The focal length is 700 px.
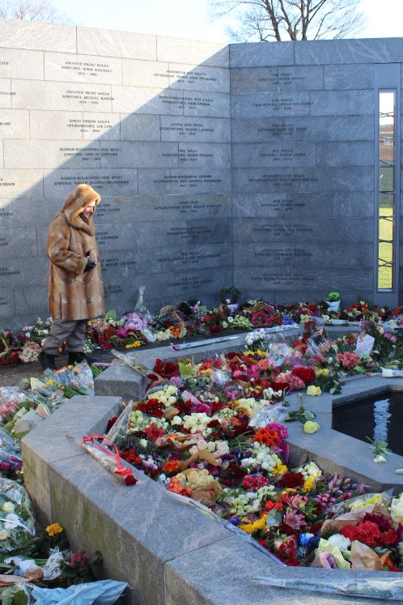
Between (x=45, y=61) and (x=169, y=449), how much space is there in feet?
20.3

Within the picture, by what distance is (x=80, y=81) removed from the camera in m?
9.19

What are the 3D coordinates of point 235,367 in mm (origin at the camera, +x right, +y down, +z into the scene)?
(294, 550, 6019)

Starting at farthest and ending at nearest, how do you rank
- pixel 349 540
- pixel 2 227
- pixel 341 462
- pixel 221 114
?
pixel 221 114 → pixel 2 227 → pixel 341 462 → pixel 349 540

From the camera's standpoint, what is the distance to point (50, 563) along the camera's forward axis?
344 cm

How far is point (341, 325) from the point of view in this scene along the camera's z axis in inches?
289

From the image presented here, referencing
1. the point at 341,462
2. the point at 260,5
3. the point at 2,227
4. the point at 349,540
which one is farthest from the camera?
the point at 260,5

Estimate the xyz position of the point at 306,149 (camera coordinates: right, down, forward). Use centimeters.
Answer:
(156, -227, 1037)

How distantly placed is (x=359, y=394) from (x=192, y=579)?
3.12 meters

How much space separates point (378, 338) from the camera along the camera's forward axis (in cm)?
664

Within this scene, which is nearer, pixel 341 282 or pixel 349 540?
pixel 349 540

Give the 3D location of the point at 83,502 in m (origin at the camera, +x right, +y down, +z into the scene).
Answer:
(-0.58, 0.98, 3.50)

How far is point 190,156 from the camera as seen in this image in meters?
10.2

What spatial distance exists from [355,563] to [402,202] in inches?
316

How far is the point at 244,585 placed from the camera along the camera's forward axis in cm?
257

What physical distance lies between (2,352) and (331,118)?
5713 millimetres

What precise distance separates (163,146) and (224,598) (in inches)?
323

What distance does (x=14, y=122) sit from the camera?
8709 millimetres

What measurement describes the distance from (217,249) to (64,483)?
23.9 ft

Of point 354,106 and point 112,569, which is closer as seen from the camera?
point 112,569

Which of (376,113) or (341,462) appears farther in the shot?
(376,113)

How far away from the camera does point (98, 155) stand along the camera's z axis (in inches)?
371

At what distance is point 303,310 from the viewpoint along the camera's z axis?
31.4 feet
